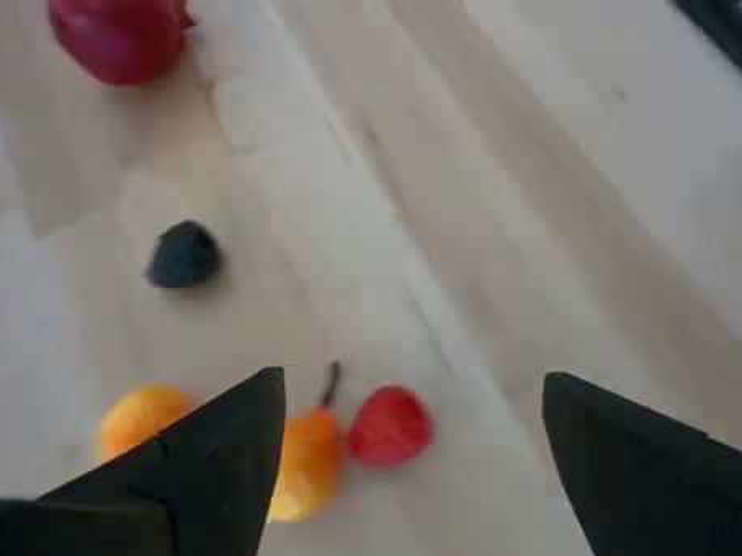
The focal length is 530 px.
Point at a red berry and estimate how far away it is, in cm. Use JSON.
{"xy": [389, 432], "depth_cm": 15.6}
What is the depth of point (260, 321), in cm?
19.1
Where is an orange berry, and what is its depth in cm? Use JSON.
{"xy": [157, 403], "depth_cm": 16.2}
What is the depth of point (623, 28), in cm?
21.0
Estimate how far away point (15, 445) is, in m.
0.188
